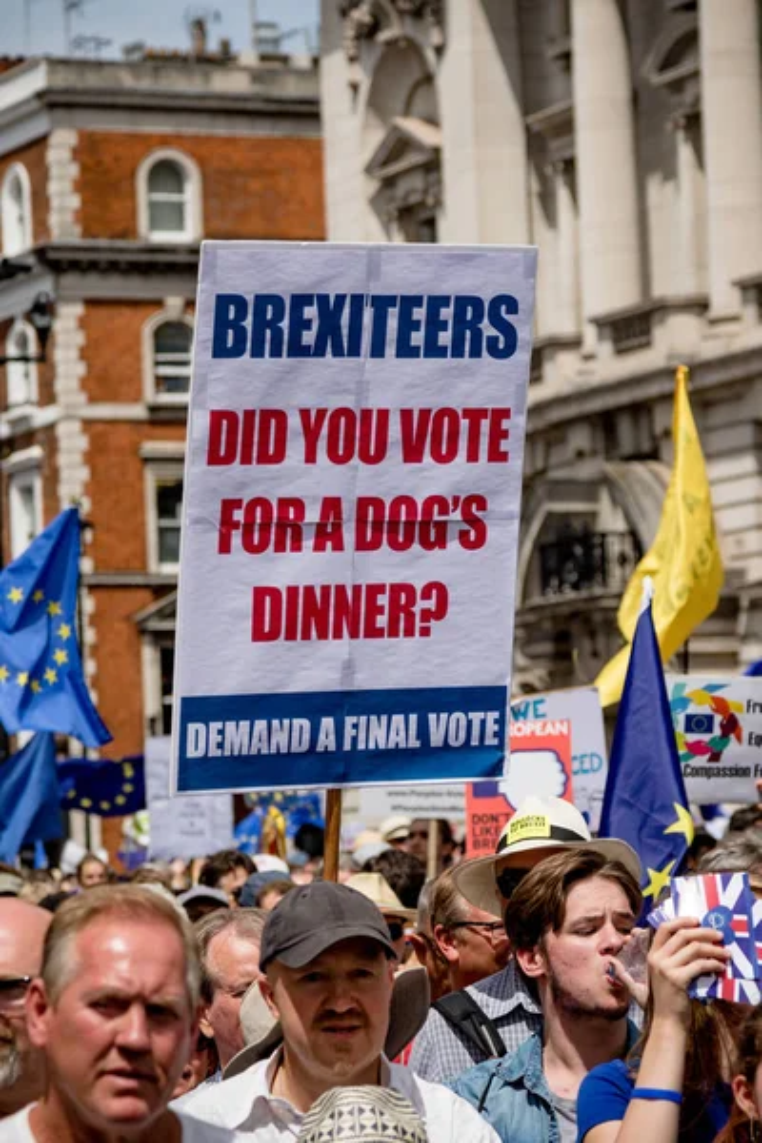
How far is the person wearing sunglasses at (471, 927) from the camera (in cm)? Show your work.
Endpoints: (449, 871), (483, 979)
Real size ≈ 31.0 cm
Size in the image = sqrt((483 - 449)^2 + (979 - 871)^2) = 113 px
Focal length ≈ 3220 px
Distance = focal length * real size / size in the image = 3220 * 31.0 / 113 = 883.4 cm
